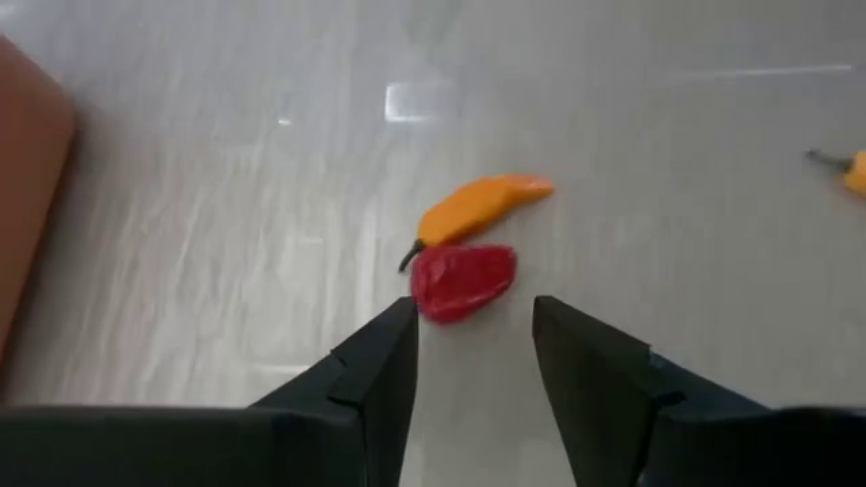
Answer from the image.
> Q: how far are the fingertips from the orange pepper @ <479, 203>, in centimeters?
~6.0 centimeters.
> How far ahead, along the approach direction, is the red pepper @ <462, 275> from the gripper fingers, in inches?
~1.4 inches.
